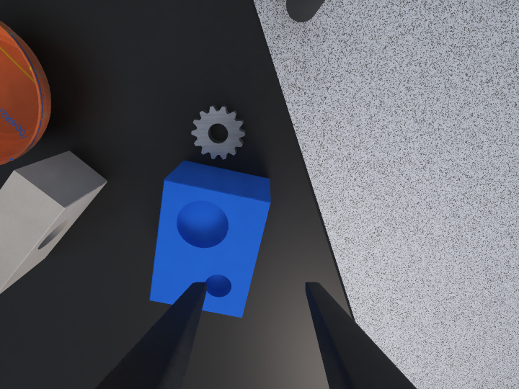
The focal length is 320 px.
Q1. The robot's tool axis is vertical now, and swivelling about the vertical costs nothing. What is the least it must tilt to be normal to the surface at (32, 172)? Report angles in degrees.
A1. 90°

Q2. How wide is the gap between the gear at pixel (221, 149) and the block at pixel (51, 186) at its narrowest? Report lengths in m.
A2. 0.070 m

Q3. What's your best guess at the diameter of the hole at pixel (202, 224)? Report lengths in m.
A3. 0.030 m

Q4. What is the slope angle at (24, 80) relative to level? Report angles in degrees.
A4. 0°

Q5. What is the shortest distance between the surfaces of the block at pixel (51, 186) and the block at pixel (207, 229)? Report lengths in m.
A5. 0.050 m

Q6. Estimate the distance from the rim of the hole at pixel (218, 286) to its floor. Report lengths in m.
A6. 0.007 m

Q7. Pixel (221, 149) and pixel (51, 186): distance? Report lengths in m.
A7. 0.099 m

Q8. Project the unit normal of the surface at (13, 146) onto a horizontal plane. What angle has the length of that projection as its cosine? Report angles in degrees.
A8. 37°

